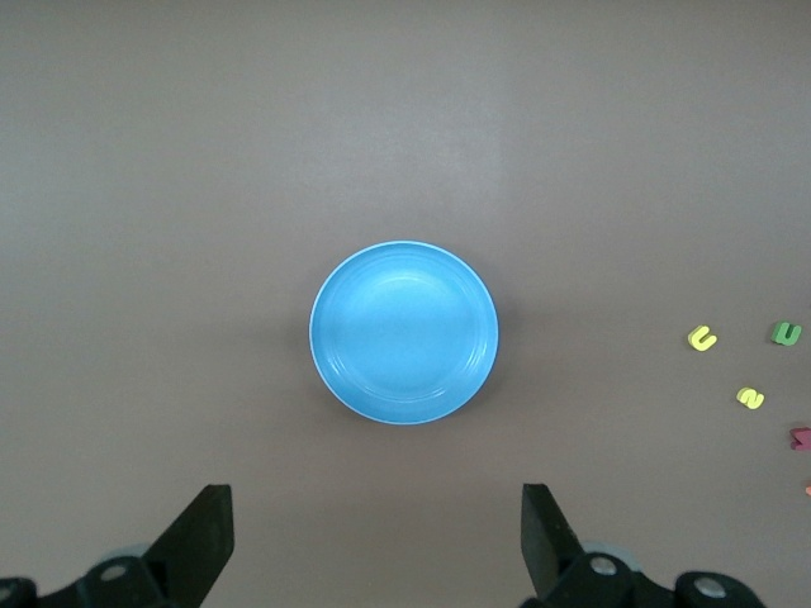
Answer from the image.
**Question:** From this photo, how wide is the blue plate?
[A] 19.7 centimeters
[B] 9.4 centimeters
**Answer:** [A] 19.7 centimeters

